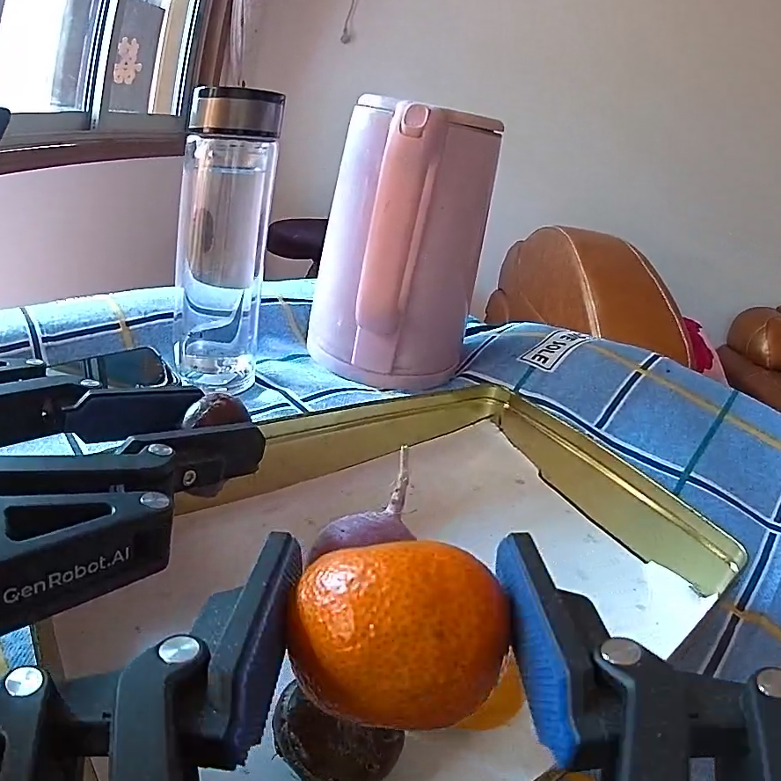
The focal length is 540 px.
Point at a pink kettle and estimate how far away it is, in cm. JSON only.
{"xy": [405, 231], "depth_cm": 32.9}
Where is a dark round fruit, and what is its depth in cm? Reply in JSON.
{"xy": [337, 755], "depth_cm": 13.1}
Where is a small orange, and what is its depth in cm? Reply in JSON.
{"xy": [396, 632], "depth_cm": 8.7}
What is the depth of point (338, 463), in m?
0.295
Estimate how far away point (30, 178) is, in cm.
107.3
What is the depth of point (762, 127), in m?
1.879
